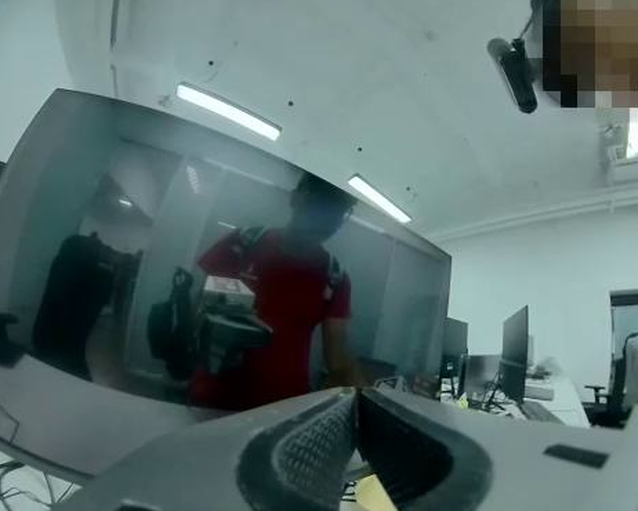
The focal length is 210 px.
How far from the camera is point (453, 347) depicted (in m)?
1.07

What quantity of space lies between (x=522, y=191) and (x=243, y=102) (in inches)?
165.07

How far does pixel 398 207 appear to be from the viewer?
289.0 centimetres

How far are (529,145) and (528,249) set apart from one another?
1.45m

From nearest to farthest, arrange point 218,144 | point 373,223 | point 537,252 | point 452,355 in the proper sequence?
point 218,144 → point 373,223 → point 452,355 → point 537,252

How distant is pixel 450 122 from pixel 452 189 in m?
1.23

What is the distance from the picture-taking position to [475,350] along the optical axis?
7.599 ft

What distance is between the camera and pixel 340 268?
0.27 meters

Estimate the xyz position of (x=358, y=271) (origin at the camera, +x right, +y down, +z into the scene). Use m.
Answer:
(0.052, 0.021, 0.274)

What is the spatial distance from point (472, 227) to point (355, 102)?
2.50 metres

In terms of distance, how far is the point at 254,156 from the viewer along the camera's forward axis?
233 millimetres

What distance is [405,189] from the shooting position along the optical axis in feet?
10.69

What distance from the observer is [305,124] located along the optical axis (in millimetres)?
2635

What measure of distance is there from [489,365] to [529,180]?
2.98 m

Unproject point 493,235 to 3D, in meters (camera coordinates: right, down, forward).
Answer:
(2.750, -0.401, 2.638)

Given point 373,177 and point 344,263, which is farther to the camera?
point 373,177

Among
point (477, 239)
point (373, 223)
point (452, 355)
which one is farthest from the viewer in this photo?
point (477, 239)

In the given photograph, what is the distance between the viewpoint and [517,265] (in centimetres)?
219.9

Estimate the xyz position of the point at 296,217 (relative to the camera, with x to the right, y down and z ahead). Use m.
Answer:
(-0.027, -0.044, 0.246)

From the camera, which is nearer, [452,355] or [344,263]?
[344,263]

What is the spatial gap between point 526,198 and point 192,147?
13.559 feet

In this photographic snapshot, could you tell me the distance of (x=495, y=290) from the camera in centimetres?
237.9

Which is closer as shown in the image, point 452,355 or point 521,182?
point 452,355
